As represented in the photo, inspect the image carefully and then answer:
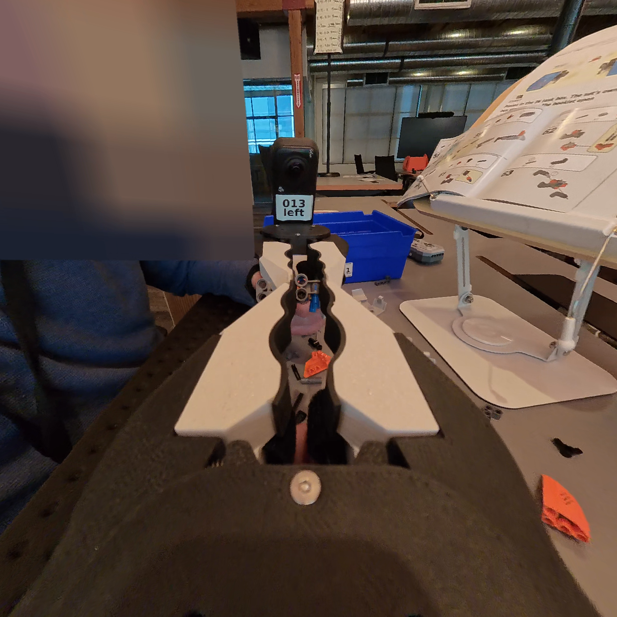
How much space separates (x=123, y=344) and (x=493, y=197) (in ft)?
1.478

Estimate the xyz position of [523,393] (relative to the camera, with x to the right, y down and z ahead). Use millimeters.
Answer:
(230, 91, 277)

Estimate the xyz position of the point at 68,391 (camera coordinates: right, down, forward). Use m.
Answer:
(-0.231, 0.080, 0.250)

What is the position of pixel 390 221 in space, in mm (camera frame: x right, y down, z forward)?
(181, -192, 570)

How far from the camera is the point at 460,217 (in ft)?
1.027

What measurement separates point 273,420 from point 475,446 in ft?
0.163

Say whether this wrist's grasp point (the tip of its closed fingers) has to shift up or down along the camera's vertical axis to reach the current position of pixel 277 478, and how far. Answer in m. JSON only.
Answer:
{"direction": "down", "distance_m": 0.048}

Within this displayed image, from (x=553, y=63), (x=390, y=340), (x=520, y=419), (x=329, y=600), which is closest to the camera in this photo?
(x=329, y=600)

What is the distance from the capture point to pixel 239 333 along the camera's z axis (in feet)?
0.308

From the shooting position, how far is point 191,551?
42mm

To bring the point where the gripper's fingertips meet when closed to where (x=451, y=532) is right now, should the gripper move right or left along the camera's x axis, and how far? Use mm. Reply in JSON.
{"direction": "right", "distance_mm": 24}

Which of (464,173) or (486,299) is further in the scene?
(486,299)

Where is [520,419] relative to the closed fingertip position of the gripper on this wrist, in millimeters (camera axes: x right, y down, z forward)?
(208, 124, 101)

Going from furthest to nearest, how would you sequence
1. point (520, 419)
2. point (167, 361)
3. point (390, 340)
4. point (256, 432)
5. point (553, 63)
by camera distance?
1. point (553, 63)
2. point (167, 361)
3. point (520, 419)
4. point (390, 340)
5. point (256, 432)

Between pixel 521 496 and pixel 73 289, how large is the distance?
355mm

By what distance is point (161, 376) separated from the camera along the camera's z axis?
0.938 ft

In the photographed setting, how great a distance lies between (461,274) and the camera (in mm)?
394

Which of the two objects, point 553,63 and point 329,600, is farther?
point 553,63

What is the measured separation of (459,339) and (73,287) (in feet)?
1.512

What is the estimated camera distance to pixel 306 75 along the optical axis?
4495 millimetres

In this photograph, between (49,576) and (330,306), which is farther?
(330,306)

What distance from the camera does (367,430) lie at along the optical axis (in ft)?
0.217

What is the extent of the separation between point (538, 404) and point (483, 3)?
5360 millimetres

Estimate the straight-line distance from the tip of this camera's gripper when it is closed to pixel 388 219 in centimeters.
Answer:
49.7

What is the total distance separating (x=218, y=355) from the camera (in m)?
0.084

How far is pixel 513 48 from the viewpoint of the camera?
4619 mm

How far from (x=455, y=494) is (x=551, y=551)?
0.66 inches
